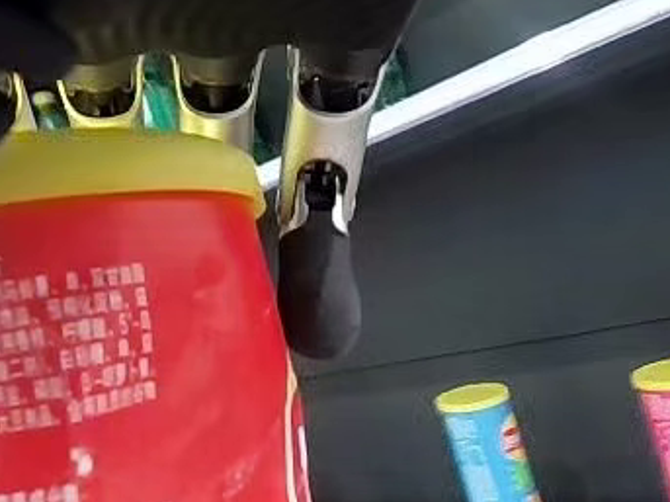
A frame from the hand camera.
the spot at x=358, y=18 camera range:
8.6 cm
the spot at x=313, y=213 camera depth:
13.6 cm
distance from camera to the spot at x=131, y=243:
8.1 cm
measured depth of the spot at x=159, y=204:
8.5 cm
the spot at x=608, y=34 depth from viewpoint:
45.7 cm
